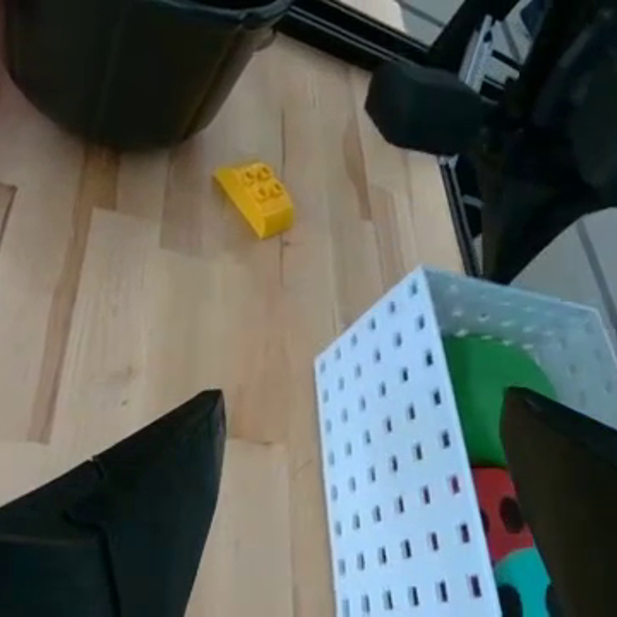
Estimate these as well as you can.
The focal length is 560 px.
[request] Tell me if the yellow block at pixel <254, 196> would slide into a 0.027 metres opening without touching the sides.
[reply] No.
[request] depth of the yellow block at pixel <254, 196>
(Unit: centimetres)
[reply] 39.8 centimetres.
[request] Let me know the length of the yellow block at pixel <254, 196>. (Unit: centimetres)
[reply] 6.0 centimetres.
